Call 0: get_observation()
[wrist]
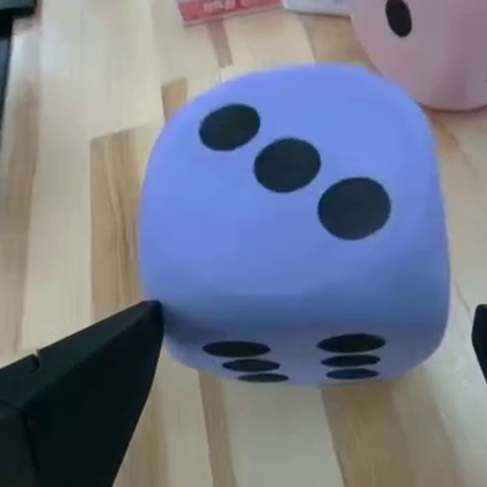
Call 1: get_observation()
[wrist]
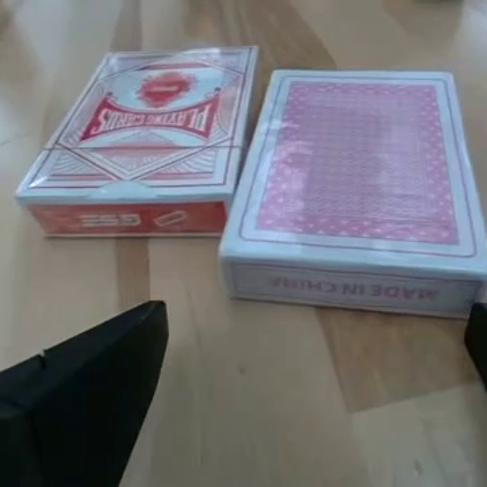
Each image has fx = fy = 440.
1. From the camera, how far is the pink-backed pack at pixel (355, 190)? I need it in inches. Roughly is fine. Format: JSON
{"result_in": 5}
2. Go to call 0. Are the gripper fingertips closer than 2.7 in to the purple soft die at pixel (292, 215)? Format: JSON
{"result": true}
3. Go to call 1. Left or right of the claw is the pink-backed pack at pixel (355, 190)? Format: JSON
{"result": "right"}
